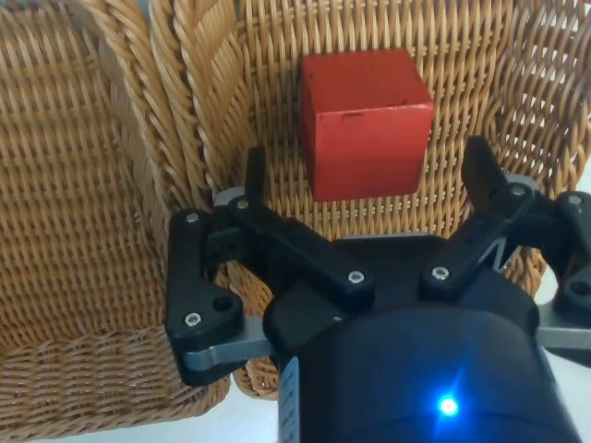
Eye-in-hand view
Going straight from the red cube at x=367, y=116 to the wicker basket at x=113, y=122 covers 13 cm.
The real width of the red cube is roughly 6 cm.
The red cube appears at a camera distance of 23 cm.
